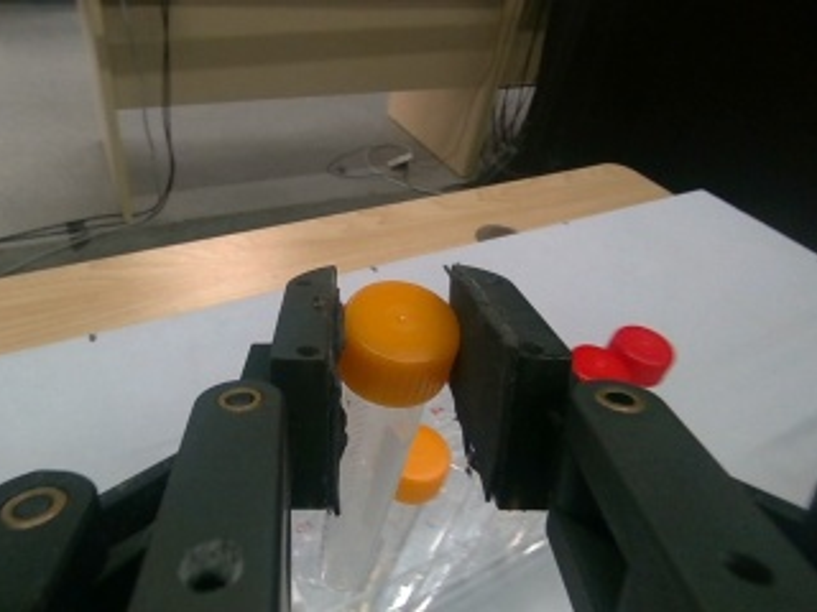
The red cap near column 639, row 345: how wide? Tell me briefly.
Something like 20 millimeters.
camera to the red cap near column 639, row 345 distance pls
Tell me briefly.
Its depth is about 190 millimeters.
